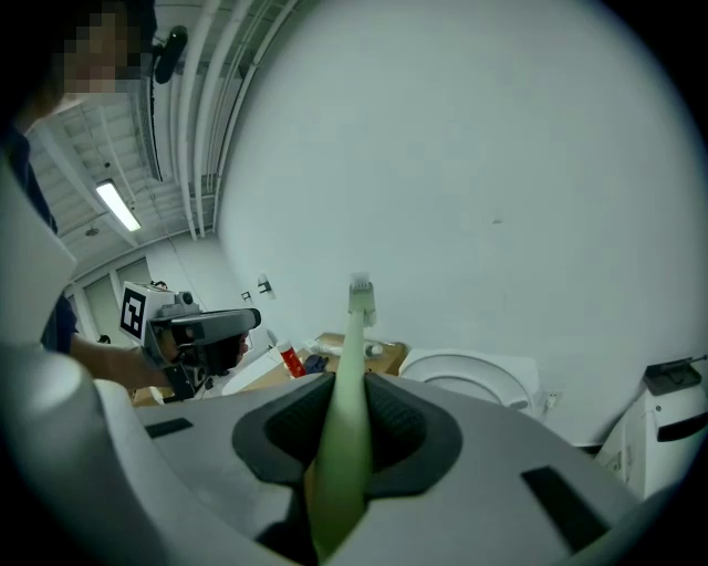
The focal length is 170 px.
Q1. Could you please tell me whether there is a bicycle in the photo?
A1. No, there is no bicycle in the photo.

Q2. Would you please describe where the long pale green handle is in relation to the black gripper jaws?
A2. The long pale green handle is between the two black gripper jaws.

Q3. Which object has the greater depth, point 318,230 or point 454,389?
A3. It's point 318,230.

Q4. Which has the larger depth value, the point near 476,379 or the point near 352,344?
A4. The point near 476,379 is the more distant one.

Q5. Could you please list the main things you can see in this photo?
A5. I can see a pale green handled tool held in black gripper jaws, a person with a hand-held device, a red cylindrical item, a white toilet seat-like object, a white wall, ceiling pipes and a lit ceiling light.

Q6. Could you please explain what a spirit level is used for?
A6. A spirit level is used to check whether a surface is perfectly horizontal or vertical.

